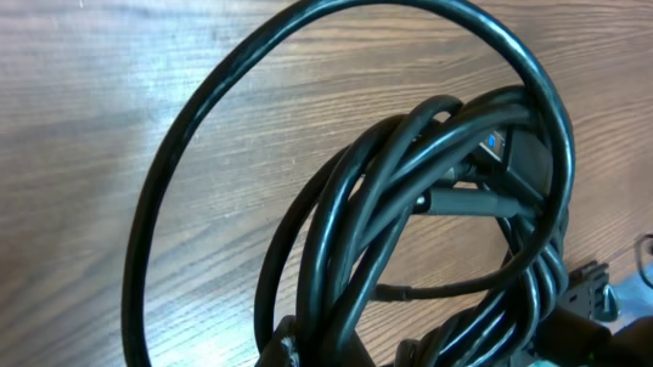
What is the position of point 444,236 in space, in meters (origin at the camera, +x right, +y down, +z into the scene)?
(0.123, 0.055, 0.412)

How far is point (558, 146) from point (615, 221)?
1.856 ft

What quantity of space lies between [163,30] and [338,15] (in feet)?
0.453

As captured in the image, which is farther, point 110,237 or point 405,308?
point 405,308

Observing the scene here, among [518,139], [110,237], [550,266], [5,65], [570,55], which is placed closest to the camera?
[518,139]

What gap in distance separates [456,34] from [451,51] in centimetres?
1.7

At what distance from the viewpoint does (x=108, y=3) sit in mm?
254

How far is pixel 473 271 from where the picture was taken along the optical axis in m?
0.438

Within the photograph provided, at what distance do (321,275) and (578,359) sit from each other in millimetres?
422

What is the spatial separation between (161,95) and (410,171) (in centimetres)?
23.0

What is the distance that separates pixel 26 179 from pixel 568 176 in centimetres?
29.0

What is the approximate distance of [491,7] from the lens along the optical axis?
1.326ft

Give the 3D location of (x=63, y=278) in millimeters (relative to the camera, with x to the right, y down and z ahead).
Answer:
(-176, 64, 260)

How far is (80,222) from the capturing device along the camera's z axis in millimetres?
260

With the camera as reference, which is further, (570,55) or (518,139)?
(570,55)

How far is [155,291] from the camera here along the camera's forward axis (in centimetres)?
28.7

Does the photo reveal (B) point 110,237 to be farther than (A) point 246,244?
No

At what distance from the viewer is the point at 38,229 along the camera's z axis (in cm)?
25.0

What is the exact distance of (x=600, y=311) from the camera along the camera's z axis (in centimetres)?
53.3

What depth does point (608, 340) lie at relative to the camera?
0.373 m

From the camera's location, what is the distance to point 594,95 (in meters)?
0.500

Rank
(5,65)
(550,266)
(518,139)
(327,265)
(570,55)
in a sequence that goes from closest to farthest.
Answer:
(327,265) < (518,139) < (550,266) < (5,65) < (570,55)

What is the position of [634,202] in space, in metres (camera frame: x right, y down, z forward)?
(0.450, 0.028, 0.575)
